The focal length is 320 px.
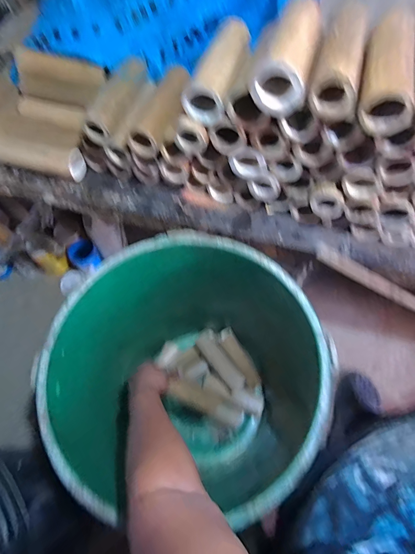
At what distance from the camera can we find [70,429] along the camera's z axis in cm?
54.2

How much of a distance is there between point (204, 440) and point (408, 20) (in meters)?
0.984

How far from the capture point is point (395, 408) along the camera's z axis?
955mm

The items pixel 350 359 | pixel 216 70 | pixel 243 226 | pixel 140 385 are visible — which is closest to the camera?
pixel 216 70

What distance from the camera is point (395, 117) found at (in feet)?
1.272

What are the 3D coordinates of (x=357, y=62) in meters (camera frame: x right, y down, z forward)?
(0.174, -0.248, 0.375)

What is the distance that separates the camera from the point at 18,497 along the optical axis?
1.566 feet

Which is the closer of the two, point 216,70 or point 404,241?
point 216,70

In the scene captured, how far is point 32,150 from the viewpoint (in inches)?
25.28

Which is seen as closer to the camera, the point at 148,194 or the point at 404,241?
the point at 404,241

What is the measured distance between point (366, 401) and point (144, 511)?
2.516 feet

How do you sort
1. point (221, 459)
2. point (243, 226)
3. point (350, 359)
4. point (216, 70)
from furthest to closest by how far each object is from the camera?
point (350, 359)
point (221, 459)
point (243, 226)
point (216, 70)

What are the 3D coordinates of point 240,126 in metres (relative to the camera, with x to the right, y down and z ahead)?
(0.047, -0.214, 0.464)

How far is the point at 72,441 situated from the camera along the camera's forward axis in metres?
0.532

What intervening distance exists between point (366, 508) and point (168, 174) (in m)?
0.548

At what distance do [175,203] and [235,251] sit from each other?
163 millimetres

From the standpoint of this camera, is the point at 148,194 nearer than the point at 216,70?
No

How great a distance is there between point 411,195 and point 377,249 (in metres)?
0.122

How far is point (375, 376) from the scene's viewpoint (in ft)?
3.282

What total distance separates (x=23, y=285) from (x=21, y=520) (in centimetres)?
87.0

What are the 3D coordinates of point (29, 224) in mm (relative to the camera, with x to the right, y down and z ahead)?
(-580, -170, 1056)

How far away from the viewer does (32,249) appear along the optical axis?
106.7cm

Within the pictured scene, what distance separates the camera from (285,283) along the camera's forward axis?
564mm
